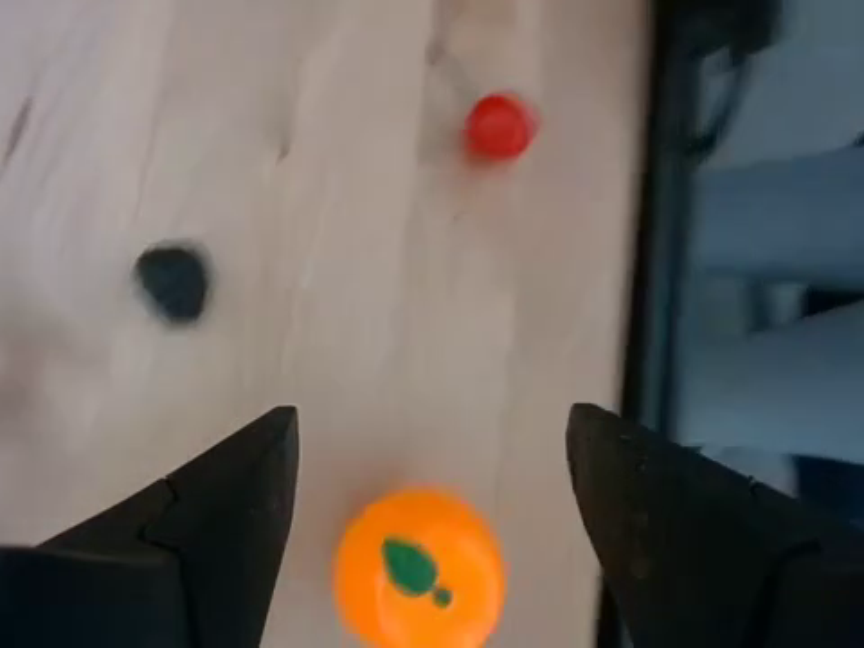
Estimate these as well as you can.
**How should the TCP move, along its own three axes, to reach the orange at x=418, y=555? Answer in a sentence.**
Move the gripper 0.4 cm to the right, 5.4 cm down and 2.8 cm forward.

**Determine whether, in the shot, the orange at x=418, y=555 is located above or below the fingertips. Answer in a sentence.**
In the shot, the orange at x=418, y=555 is below the fingertips.

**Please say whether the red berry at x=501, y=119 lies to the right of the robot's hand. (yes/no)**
yes

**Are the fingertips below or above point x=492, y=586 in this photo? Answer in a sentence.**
The fingertips appear above point x=492, y=586 in the photo.

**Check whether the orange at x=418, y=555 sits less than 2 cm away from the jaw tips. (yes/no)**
no

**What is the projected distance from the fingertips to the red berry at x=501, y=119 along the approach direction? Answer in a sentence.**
Depth-wise, along the approach, the red berry at x=501, y=119 lies in front of the fingers by 12.2 cm.

